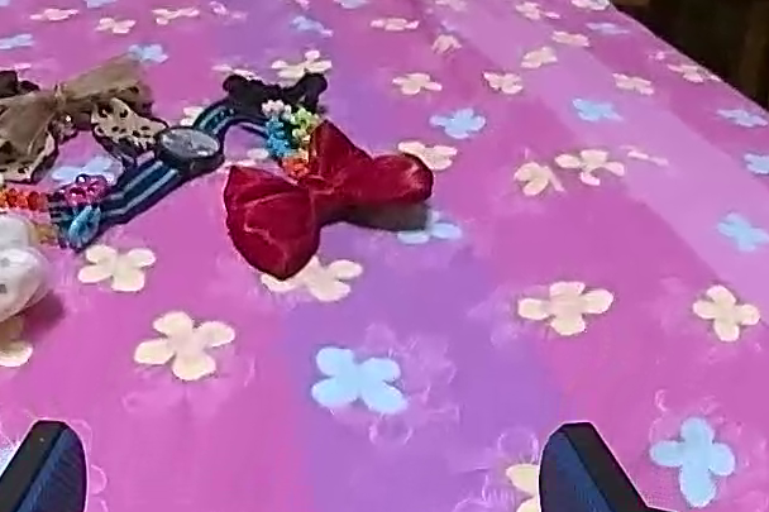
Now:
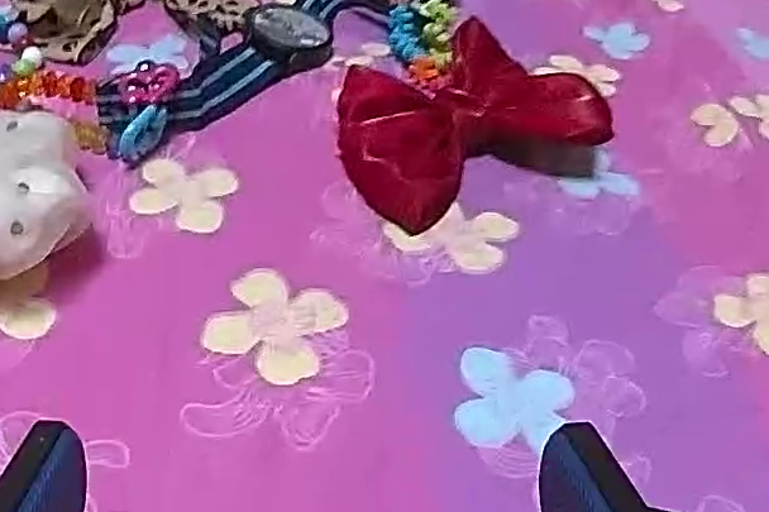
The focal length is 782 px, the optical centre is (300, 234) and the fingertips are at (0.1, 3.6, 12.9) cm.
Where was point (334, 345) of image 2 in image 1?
[226, 353]
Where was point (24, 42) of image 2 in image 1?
out of view
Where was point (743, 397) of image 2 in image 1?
[539, 364]
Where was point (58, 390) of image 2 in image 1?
[38, 395]
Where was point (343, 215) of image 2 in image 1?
[231, 272]
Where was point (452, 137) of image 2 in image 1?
[310, 210]
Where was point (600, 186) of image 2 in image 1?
[430, 234]
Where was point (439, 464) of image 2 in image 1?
[301, 420]
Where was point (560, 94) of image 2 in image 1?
[392, 169]
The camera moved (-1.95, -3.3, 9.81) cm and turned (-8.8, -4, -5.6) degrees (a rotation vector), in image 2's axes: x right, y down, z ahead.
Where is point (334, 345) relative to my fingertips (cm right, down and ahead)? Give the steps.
Same point in image 1: (226, 353)
Lens distortion: small
With the camera's turn undone = (226, 353) rotated by (8.8, 4, 5.6) degrees = (276, 227)
Disparity in y = 227 − 345 = -118 px
Pixels from centre = 227 − 234 = -7 px
Depth = (focal length × move down − pixels from centre × move ahead) ÷ disparity = (782 × (-3.3) − (-7) × 9.81) ÷ (-118) = (-2580.6 − (-68.67)) ÷ (-118) = -2511.93 ÷ (-118) = 21.3 cm
Right of the camera = (x − centre x) × depth ÷ focal length = (334 − 300) × 21.3 ÷ 782 = 0.9 cm
Down from the camera = (y − centre y) × depth ÷ focal length = (345 − 234) × 21.3 ÷ 782 = 3.0 cm
From the fingertips = (right, down, depth) − fingertips = (0.9, 3.0, 21.3) − (0.1, 3.6, 12.9) = (0.8, -0.6, 8.4) cm
If I closed now, would that point be between the fingertips? no
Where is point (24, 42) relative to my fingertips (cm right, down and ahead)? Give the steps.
Same point in image 1: out of view, so can't triangulate
Depth ≈ 32.2 cm
Right of the camera ≈ -12.2 cm
Down from the camera ≈ -8.5 cm
From the fingertips = (right, down, depth) − fingertips = (-12.2, -8.5, 32.2) − (0.1, 3.6, 12.9) = (-12.3, -12.1, 19.3) cm
If I closed now, would that point be between the fingertips? no
